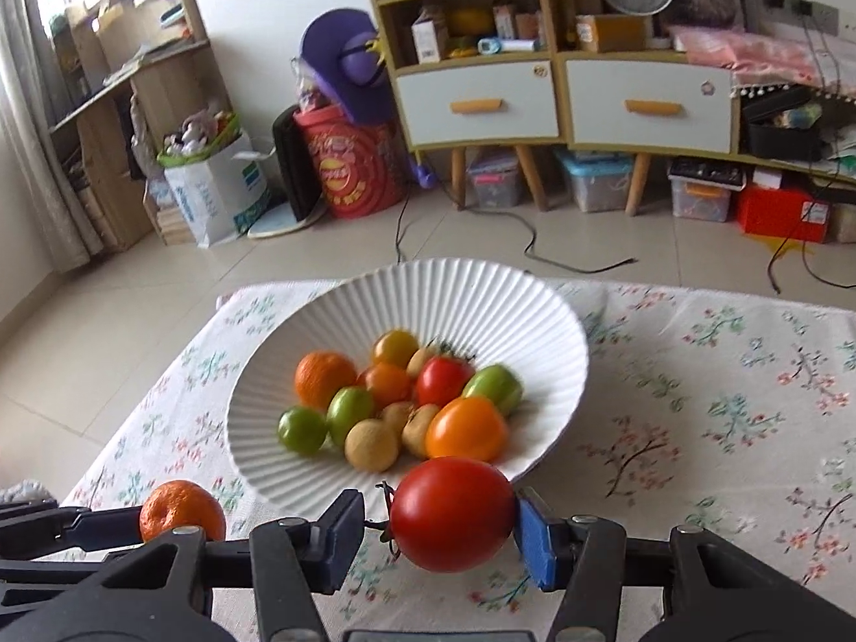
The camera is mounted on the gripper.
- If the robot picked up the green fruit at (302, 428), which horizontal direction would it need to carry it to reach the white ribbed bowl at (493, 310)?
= right
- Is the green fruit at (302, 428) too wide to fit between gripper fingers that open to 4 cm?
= no
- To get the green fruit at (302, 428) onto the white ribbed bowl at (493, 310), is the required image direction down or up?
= up
